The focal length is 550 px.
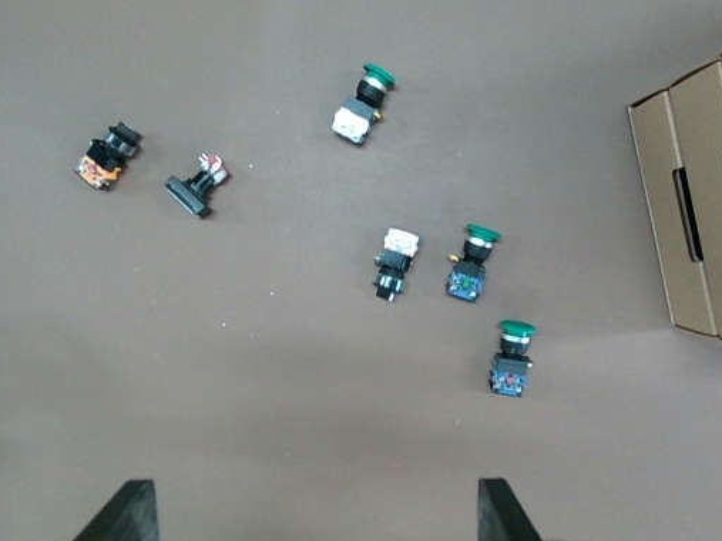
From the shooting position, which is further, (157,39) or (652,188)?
(157,39)

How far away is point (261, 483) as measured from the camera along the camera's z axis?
25.33 inches

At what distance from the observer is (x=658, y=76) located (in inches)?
22.99

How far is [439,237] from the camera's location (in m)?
0.611

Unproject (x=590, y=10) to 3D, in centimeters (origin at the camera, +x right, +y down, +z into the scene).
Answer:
(23.9, -27.0, 58.7)

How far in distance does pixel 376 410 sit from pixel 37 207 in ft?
1.529

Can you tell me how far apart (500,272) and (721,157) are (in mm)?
230

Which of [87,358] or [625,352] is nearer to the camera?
[625,352]

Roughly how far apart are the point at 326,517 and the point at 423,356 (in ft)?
0.743

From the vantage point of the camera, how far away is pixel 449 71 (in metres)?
0.602

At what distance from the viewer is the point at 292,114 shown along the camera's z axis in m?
0.618

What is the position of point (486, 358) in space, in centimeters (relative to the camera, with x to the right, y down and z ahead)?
(14.0, 9.8, 61.4)

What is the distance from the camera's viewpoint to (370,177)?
2.015 ft

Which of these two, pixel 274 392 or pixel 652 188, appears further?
pixel 274 392

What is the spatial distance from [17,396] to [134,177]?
0.311m

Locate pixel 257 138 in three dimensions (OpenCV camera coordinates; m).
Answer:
(-0.116, -0.147, 0.622)

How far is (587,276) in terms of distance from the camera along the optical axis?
600 millimetres

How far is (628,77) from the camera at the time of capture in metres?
0.587

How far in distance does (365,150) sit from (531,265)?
222mm

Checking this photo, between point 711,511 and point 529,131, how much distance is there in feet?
1.536

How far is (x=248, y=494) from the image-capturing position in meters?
0.646
